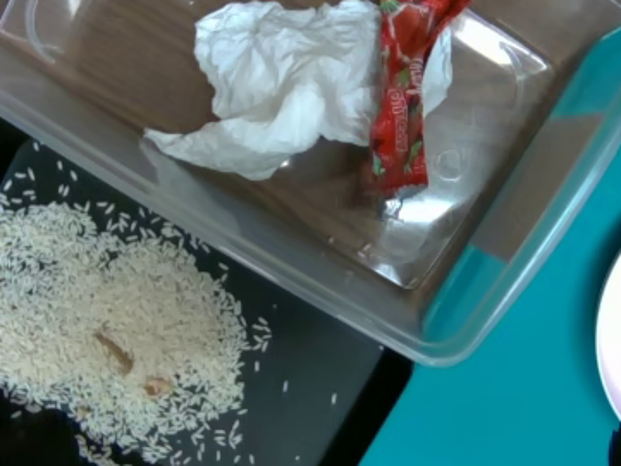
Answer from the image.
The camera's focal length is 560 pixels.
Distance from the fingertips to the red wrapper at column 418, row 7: 26.3 centimetres.
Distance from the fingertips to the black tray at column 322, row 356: 25.0 centimetres.
